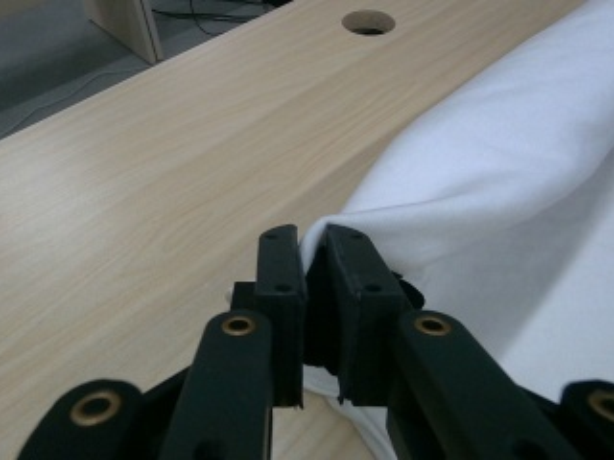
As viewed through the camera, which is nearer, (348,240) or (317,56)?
(348,240)

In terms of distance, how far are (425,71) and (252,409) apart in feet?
1.132

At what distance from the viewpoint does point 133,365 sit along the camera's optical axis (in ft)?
0.627

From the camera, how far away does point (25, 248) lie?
23.0 centimetres

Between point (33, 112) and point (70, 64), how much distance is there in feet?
1.028

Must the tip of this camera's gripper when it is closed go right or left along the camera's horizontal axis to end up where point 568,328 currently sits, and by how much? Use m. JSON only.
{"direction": "right", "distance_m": 0.123}

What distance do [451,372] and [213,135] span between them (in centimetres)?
26.3

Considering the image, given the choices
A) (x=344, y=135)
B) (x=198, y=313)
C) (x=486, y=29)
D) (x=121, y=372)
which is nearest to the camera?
(x=121, y=372)

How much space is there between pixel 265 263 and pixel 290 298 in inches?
0.58

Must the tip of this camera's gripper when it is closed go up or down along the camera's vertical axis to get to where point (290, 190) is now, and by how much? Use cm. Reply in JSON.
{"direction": "up", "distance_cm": 3.2}

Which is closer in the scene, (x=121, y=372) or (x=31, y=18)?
(x=121, y=372)

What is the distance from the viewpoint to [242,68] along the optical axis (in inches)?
13.65

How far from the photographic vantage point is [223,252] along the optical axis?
0.232 m

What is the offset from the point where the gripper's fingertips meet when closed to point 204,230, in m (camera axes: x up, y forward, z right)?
(0.007, 0.127, -0.061)

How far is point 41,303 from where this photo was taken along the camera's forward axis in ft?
0.685

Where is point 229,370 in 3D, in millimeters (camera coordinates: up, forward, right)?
(-21, 61, -11)

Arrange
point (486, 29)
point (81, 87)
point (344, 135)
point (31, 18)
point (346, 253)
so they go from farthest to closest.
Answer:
point (31, 18) → point (81, 87) → point (486, 29) → point (344, 135) → point (346, 253)

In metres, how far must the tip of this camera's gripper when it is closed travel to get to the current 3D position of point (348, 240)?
0.015

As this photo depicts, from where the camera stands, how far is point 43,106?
1421 millimetres

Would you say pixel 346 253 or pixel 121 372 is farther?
pixel 121 372

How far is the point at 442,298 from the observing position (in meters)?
0.215

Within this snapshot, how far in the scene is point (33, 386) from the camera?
0.183m

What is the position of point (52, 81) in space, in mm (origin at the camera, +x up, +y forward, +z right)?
(570, 1516, -972)

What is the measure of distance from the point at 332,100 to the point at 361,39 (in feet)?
0.315

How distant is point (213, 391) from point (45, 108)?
170.7cm

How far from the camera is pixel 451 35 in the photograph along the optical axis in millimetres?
382

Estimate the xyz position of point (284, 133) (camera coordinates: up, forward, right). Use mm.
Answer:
(69, 295, -16)
